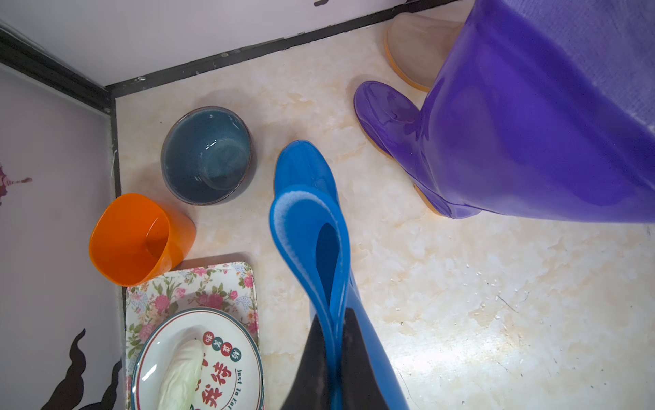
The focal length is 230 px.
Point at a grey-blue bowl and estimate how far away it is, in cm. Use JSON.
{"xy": [208, 142], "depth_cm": 37.9}
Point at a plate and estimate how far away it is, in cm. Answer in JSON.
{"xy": [230, 383], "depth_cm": 34.2}
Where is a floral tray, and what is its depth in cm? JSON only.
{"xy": [219, 286], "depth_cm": 37.0}
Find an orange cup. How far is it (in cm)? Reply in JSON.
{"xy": [144, 235], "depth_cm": 38.5}
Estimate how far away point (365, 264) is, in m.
0.359
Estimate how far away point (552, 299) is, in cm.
33.3
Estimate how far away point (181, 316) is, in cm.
34.7
